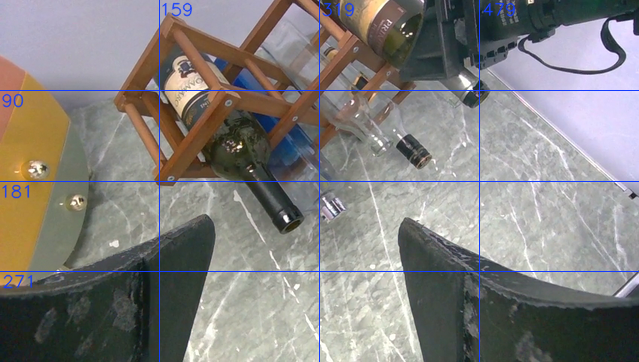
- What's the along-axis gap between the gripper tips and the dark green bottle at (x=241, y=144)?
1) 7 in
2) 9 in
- 1
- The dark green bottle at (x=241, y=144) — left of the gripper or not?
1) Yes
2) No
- 1
